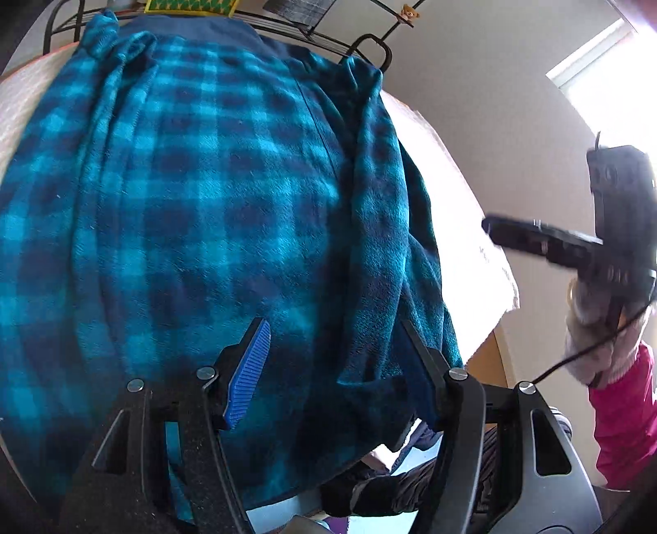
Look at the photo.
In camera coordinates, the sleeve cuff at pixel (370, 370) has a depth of 16.6 cm.
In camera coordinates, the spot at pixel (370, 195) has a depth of 21.9 cm.
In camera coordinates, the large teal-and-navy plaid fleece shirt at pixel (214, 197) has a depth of 16.9 cm.
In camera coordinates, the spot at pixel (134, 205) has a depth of 13.0 cm.
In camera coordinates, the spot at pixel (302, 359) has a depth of 15.9 cm.
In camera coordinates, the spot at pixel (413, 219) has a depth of 26.6 cm.
